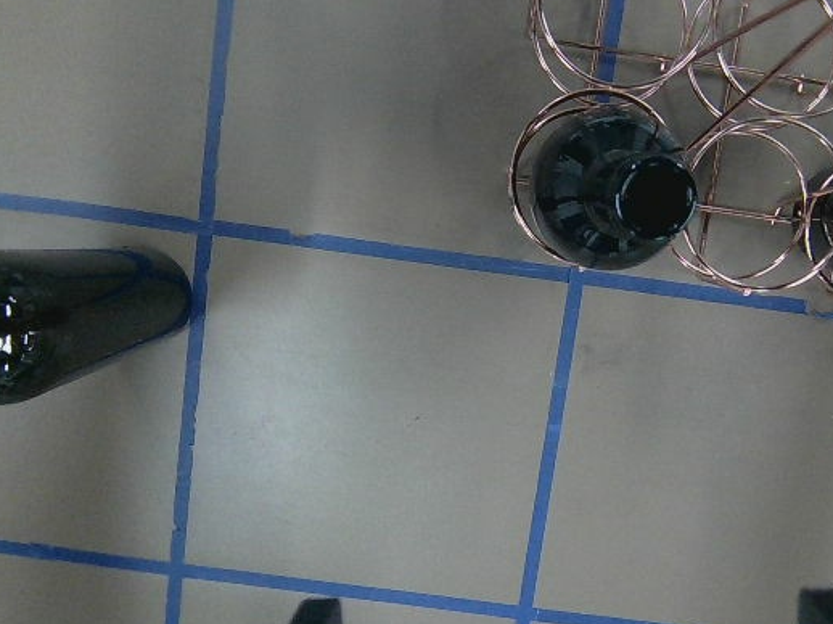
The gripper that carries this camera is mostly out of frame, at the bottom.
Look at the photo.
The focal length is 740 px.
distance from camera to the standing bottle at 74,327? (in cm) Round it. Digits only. 35
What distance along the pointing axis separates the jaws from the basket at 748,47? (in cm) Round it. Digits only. 33
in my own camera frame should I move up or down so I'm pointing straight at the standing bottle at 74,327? up
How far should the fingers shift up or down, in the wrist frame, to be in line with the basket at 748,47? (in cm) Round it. up: 21
